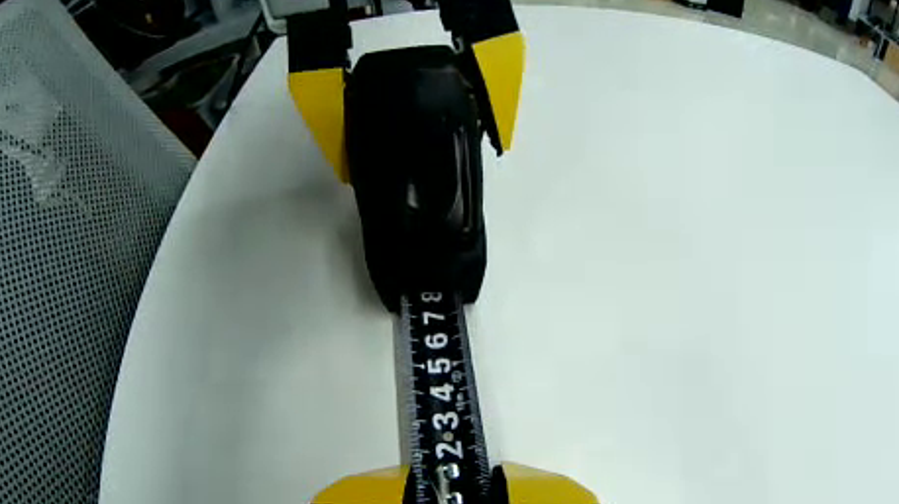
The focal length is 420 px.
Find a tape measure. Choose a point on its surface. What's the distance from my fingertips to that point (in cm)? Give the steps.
Where the fingertips would meet: pixel (455, 462), depth ≈ 12.5 cm
Tape measure: pixel (442, 406), depth ≈ 12.8 cm
Ahead = object depth − fingertip depth = 12.8 − 12.5 = 0.3 cm
Right of the fingertips ≈ -0.4 cm
Down from the fingertips ≈ -1.9 cm
Total distance = √(ahead² + right² + down²) = √(0.3² + (-0.4)² + (-1.9)²) = 2.0 cm
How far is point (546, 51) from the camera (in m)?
0.344
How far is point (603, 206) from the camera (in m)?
0.204
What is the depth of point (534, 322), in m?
0.164
